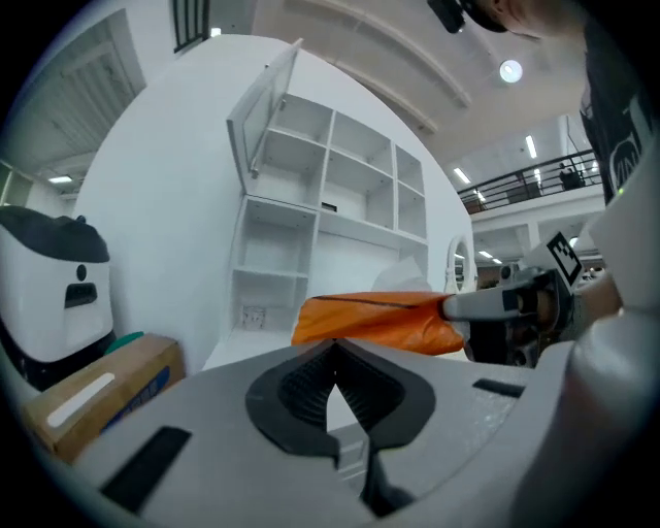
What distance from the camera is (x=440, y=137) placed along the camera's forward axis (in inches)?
131.40

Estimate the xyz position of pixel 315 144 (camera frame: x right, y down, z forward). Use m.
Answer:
(-0.071, -0.521, 0.585)

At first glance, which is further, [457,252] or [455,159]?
[455,159]

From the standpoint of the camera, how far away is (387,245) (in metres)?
0.989

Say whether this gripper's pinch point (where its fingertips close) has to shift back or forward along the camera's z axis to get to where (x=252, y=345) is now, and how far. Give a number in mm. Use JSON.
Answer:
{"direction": "forward", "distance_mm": 329}

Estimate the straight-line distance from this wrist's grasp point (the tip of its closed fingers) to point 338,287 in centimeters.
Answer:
75.8

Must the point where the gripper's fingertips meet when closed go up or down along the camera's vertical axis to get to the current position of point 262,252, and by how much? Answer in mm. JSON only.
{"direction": "up", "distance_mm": 106}

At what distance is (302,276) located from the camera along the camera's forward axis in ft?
1.768

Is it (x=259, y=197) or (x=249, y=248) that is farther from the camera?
(x=249, y=248)

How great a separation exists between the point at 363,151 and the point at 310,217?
28.73 inches

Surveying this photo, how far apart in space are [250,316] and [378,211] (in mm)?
819

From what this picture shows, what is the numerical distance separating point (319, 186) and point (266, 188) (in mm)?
309

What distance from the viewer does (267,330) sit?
0.567 metres

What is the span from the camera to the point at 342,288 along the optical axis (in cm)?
87.2

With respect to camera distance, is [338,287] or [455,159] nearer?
[338,287]

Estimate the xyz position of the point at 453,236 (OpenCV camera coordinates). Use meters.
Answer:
(1.386, -0.303, 1.492)

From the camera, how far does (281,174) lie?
74.9 centimetres

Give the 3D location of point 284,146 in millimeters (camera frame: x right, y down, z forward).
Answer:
(-215, -532, 598)

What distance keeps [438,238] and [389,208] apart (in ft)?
3.071

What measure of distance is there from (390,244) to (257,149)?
87.2 centimetres

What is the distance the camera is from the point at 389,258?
3.378ft

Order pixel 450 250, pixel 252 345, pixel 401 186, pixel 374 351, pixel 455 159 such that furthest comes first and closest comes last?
pixel 455 159, pixel 450 250, pixel 401 186, pixel 252 345, pixel 374 351

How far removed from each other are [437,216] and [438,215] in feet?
0.094

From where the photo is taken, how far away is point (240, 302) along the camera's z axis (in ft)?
2.133

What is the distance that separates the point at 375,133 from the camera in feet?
2.493

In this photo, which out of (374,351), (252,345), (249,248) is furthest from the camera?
(249,248)

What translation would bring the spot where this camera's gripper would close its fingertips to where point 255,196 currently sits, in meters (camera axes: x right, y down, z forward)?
(-0.269, -0.283, 0.370)
